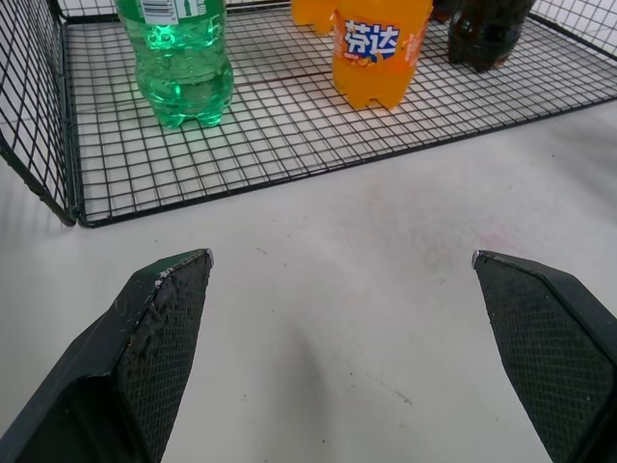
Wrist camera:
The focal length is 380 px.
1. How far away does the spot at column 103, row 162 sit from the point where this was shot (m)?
Approximately 0.221 m.
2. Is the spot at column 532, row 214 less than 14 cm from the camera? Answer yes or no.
No.
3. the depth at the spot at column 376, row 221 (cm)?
Approximately 20.9 cm.
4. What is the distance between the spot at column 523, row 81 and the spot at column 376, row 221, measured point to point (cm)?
Approximately 23.3 cm.
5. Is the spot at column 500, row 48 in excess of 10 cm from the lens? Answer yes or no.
Yes.
